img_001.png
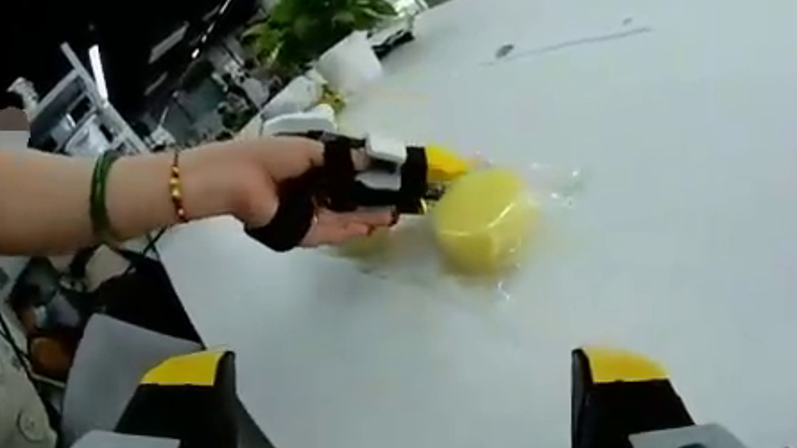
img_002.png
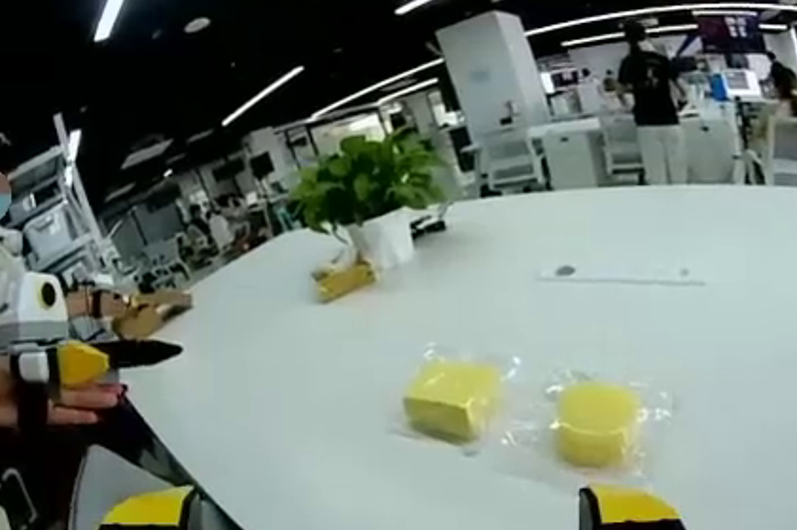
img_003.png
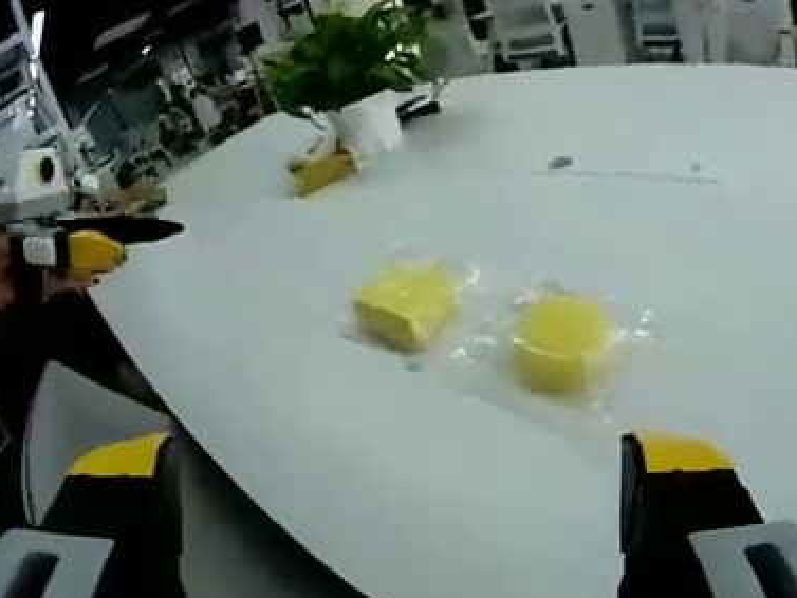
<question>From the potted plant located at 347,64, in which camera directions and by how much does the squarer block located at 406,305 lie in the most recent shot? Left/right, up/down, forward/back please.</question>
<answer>right 10.6 cm, then down 40.9 cm, then back 38.7 cm</answer>
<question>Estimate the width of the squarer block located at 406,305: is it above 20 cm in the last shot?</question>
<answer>no</answer>
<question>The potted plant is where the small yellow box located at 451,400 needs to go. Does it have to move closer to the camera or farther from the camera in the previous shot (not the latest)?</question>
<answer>farther</answer>
